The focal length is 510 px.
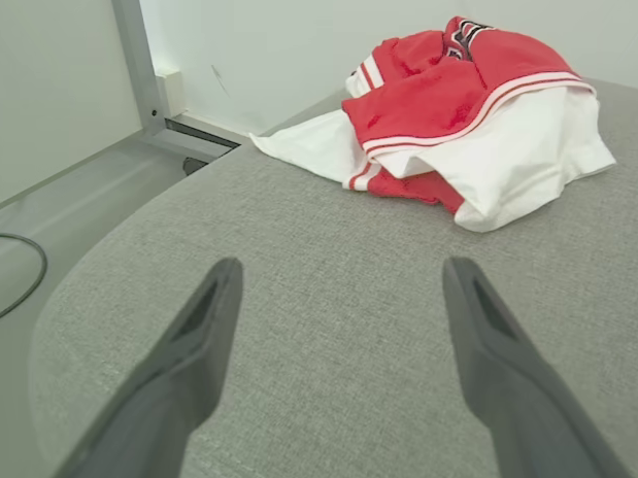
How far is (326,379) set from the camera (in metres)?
0.222

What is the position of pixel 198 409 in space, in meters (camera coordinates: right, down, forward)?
(-0.020, 0.029, 0.084)

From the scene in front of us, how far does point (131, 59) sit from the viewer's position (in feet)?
2.939

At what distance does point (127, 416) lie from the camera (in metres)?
0.071

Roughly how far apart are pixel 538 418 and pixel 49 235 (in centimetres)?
93.4

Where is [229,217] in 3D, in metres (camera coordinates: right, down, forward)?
(-0.054, -0.013, 0.308)

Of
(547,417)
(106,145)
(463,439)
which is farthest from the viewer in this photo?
(106,145)

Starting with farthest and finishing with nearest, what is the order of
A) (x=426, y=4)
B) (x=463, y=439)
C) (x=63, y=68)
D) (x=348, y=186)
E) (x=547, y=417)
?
(x=63, y=68) > (x=426, y=4) > (x=348, y=186) > (x=463, y=439) > (x=547, y=417)

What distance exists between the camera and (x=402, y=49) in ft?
1.307

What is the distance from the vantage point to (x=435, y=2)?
0.681 meters

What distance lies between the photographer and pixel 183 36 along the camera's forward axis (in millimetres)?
959

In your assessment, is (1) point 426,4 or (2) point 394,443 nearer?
(2) point 394,443

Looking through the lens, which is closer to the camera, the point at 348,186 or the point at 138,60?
the point at 348,186

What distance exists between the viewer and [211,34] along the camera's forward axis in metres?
0.920

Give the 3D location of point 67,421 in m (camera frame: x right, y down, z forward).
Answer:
(-0.122, 0.090, 0.241)

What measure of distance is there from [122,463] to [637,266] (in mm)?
261

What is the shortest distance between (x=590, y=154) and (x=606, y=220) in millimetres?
52

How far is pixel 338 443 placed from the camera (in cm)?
20.3

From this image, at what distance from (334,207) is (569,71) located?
0.181 m

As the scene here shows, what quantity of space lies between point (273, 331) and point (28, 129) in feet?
2.361

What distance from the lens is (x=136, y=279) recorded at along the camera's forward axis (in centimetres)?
28.2

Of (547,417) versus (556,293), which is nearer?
(547,417)

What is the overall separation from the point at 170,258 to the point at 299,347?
10.2 centimetres
